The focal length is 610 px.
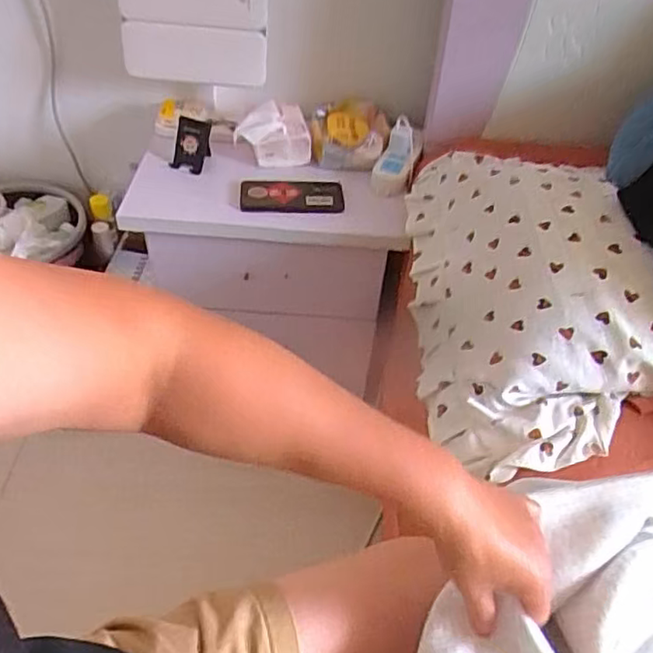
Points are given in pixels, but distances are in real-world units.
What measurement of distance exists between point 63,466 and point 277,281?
0.451 m

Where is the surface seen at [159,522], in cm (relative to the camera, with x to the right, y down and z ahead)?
(-27.3, 32.0, 100.0)

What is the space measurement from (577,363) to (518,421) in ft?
0.300

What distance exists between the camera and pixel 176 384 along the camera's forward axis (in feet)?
1.076

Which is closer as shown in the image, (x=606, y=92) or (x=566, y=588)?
(x=566, y=588)

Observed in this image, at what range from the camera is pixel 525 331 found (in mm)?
683

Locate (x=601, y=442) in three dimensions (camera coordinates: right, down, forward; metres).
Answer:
(0.289, 0.122, 0.643)

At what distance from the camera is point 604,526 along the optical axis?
479 mm

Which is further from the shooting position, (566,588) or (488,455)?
(488,455)

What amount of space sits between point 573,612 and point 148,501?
2.364 ft

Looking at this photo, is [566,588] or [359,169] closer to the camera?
[566,588]

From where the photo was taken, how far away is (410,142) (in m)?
1.014

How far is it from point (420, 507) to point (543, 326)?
377mm

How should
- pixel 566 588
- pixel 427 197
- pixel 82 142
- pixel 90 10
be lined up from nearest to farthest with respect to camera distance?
pixel 566 588
pixel 427 197
pixel 90 10
pixel 82 142

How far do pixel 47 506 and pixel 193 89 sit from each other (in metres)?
0.728

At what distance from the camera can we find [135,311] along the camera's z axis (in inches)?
12.13

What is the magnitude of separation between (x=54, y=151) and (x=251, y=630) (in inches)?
43.76

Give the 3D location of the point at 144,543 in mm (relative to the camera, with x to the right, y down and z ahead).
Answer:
(-295, 354, 994)

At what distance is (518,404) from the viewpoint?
0.670 metres

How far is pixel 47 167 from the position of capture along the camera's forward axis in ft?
4.109

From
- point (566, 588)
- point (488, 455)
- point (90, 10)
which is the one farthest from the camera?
point (90, 10)

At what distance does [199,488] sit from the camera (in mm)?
1024

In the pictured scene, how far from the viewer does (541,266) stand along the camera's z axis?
72.4cm
